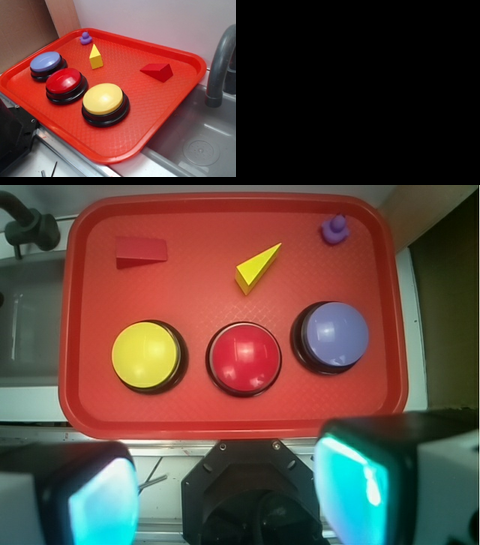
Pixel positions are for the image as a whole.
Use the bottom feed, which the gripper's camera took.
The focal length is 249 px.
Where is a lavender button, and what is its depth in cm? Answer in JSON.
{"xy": [334, 335], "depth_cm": 25.9}
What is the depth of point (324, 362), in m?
0.259
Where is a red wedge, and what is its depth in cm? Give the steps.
Position in the image: (141, 251)
Edges: (115, 252), (166, 252)
Apparent span = 166 - 115 = 51 px
Physical span ≈ 6.1 cm
Depth = focal length × physical span / apparent span = 249 × 6.1 / 51 = 29.8 cm
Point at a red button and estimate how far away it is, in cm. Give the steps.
Position in the image: (244, 358)
Edges: (207, 359), (281, 359)
Apparent span = 281 - 207 = 74 px
Physical span ≈ 7.9 cm
Depth = focal length × physical span / apparent span = 249 × 7.9 / 74 = 26.6 cm
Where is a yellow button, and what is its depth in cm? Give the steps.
Position in the image: (146, 354)
Edges: (115, 370), (174, 340)
Apparent span = √((174 - 115)² + (370 - 340)²) = 66 px
Physical span ≈ 7.1 cm
Depth = focal length × physical span / apparent span = 249 × 7.1 / 66 = 26.8 cm
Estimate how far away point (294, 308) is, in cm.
30.0
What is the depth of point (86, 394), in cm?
29.0
